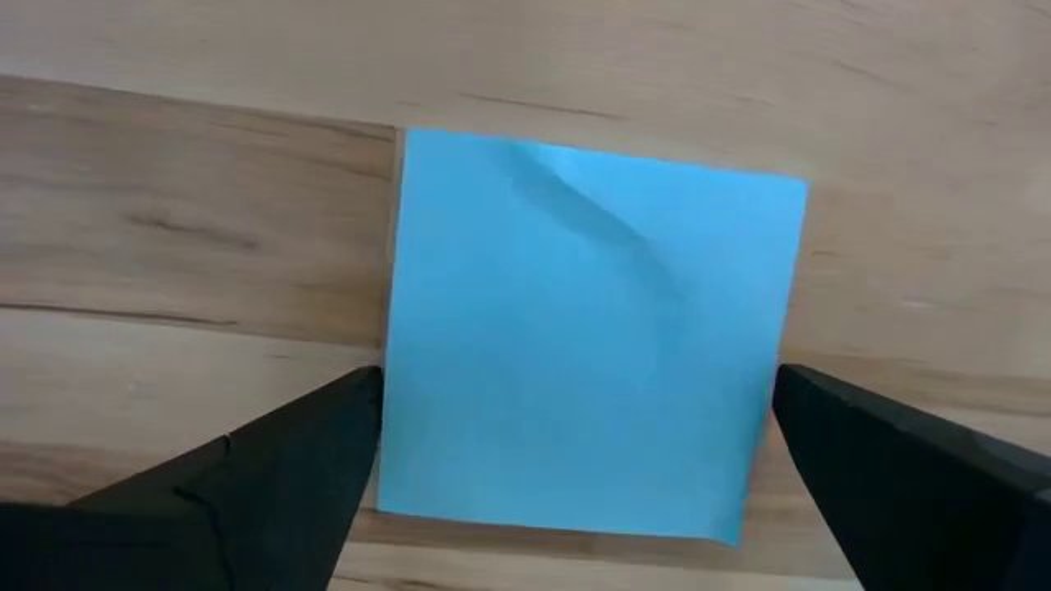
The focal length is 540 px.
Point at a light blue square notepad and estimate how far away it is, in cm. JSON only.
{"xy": [593, 335], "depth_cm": 10.3}
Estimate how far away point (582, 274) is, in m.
0.101
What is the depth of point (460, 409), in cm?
10.4
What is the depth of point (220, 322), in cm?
10.2
